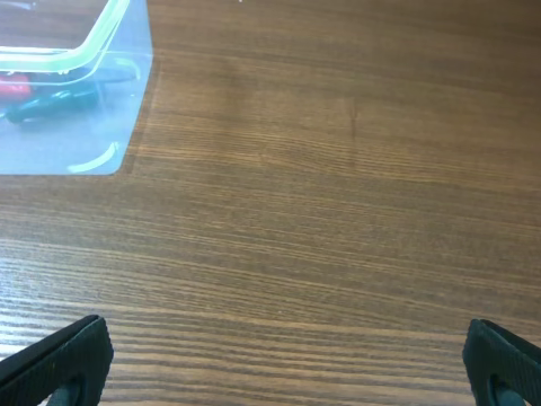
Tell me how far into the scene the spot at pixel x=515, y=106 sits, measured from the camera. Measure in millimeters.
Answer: 352 mm, roughly.
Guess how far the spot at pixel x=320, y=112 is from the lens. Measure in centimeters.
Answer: The spot at pixel x=320, y=112 sits about 32.7 cm away.
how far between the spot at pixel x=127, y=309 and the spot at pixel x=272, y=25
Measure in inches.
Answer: They're about 13.8 in apart.
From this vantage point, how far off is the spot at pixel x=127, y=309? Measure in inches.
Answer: Its depth is about 8.2 in.
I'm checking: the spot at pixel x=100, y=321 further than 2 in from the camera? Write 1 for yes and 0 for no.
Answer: 1
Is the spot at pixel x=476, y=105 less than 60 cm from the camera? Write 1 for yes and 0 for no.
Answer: 1
